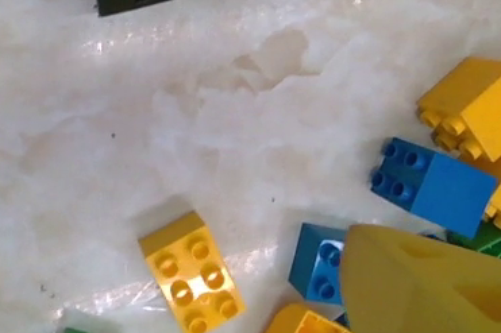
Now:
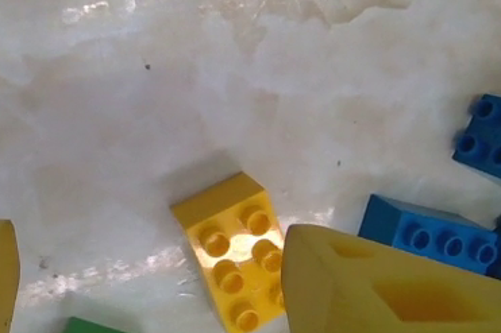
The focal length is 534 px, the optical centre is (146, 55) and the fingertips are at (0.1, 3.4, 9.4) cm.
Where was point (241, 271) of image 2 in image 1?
[191, 288]
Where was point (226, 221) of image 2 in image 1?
[176, 250]
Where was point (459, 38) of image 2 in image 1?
[367, 94]
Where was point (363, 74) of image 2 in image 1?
[288, 129]
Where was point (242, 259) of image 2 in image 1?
[191, 279]
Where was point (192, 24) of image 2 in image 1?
[145, 101]
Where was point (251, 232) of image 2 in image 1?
[196, 258]
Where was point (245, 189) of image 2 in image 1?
[192, 225]
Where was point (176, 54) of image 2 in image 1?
[134, 124]
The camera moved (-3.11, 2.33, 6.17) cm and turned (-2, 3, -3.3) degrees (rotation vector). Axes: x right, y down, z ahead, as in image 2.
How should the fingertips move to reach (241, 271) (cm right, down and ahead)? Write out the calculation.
Same point in image 1: (191, 288)
Lens distortion: small
With the camera's turn undone = (191, 288) rotated by (2, -3, 3.3) degrees = (150, 267)
Disparity in x = 150 - 241 = -91 px
Pixels from centre = 150 - 146 = 4 px
Depth = (focal length × move right - pixels from centre × move ahead) / disparity = (534 × (-3.11) - 4 × 6.17) / (-91) = (-1660.74 - 24.68) / (-91) = -1685.42 / (-91) = 18.5 cm
Right of the camera = (x - centre x) × depth / focal length = (241 - 146) × 18.5 / 534 = 3.3 cm
Down from the camera = (y - centre y) × depth / focal length = (271 - 55) × 18.5 / 534 = 7.5 cm
Offset = (right, down, depth) - fingertips = (3.3, 7.5, 18.5) - (0.1, 3.4, 9.4) = (3.2, 4.1, 9.1) cm
Would the fingertips close on that exact spot? no
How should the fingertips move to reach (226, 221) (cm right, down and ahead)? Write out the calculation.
Same point in image 1: (176, 250)
Lens distortion: small
With the camera's turn undone = (176, 250) rotated by (2, -3, 3.3) degrees = (137, 230)
Disparity in x = 137 - 226 = -89 px
Pixels from centre = 137 - 146 = -9 px
Depth = (focal length × move right - pixels from centre × move ahead) / disparity = (534 × (-3.11) - (-9) × 6.17) / (-89) = (-1660.74 - (-55.53)) / (-89) = -1605.21 / (-89) = 18.0 cm
Right of the camera = (x - centre x) × depth / focal length = (226 - 146) × 18.0 / 534 = 2.7 cm
Down from the camera = (y - centre y) × depth / focal length = (221 - 55) × 18.0 / 534 = 5.6 cm
Offset = (right, down, depth) - fingertips = (2.7, 5.6, 18.0) - (0.1, 3.4, 9.4) = (2.6, 2.2, 8.6) cm
Would the fingertips close on that exact spot? no
